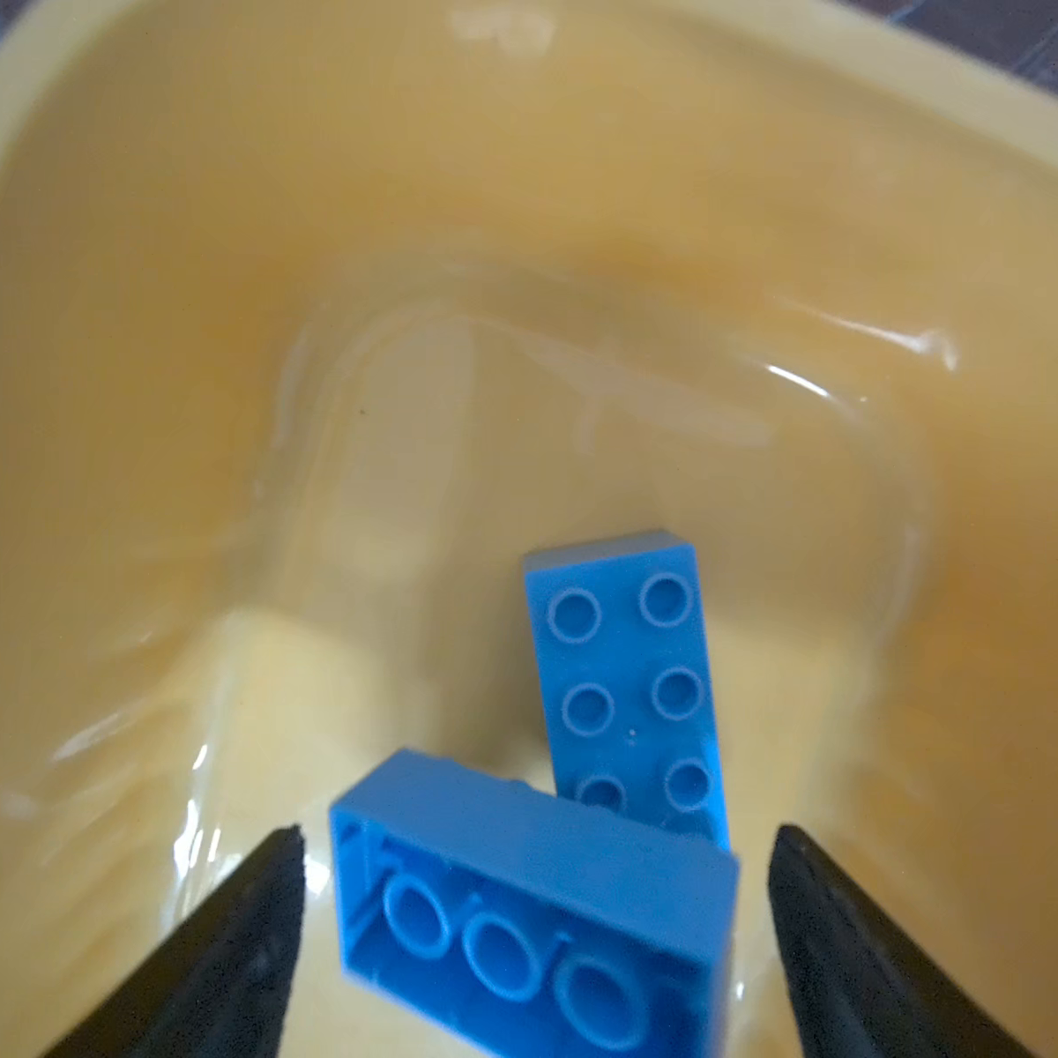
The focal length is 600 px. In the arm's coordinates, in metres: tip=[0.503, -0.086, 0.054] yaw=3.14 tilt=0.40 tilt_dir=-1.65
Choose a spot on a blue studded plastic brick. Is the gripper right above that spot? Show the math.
Blue studded plastic brick: at (541, 920)
Going straight down, the gripper lands at: (531, 870)
Error right in the image ≈ 0.001 m
Error up in the image ≈ -0.004 m
Image right, in the arm's axes = (cos(yaw), sin(yaw)) = (cos(3.14), sin(3.14)) = (-1.000, 0.002)
Image up, in the arm's axes = (-sin(yaw), cos(yaw)) = (-0.002, -1.000)
Move = error right * image right + error up * image up = 0.001 * (-1.000, 0.002) + (-0.004) * (-0.002, -1.000) = (-0.001, 0.004) m
Target = tip + move = (0.503, -0.086) + (-0.001, 0.004) = (0.502, -0.082) m
Distance to move = sqrt((-0.001)^2 + 0.004^2) = 0.004 m
Lined up (within 0.02 m)? 0.004 < 0.02, so yes
